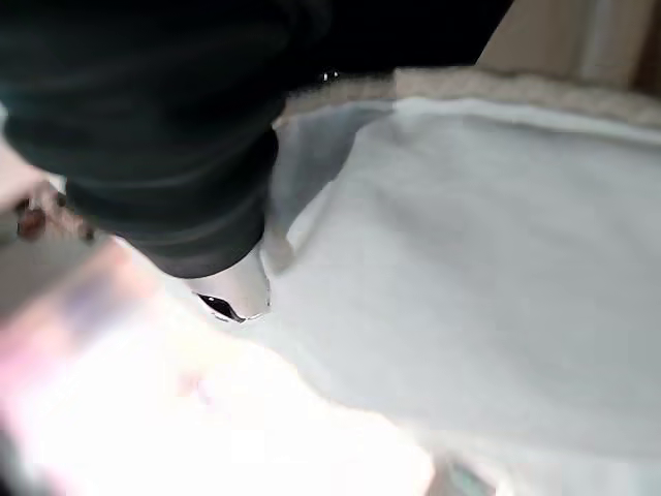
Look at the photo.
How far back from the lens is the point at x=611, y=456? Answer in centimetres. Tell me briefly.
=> 17 cm.
